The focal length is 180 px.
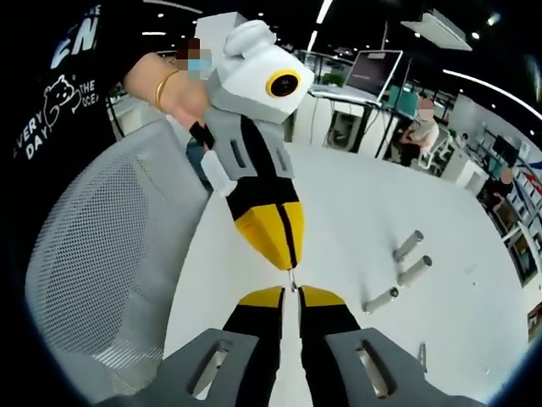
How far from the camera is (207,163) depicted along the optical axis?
0.352 feet

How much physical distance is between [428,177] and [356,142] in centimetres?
39.7

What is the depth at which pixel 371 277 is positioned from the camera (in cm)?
22.6

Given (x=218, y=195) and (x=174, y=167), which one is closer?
(x=174, y=167)

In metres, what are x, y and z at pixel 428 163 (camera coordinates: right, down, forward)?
(1.885, -0.560, 1.673)

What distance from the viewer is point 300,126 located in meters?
1.876

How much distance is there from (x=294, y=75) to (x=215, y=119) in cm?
6.7

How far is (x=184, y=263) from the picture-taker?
213 millimetres

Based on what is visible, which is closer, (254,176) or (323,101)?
(254,176)

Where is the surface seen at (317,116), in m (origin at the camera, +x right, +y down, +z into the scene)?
(0.383, -0.972, 1.734)

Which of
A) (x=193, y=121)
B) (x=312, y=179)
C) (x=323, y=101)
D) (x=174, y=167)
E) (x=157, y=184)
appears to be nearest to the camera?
(x=193, y=121)

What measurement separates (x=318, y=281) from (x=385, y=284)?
0.353 ft

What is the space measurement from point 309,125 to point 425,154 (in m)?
1.525

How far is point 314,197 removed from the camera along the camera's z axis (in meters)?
0.340

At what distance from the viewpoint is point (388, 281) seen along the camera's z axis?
8.71 inches

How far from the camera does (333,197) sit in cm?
35.0

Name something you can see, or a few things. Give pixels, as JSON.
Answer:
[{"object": "mesh chair", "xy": [111, 246]}]

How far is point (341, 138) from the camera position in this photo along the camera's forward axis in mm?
2287
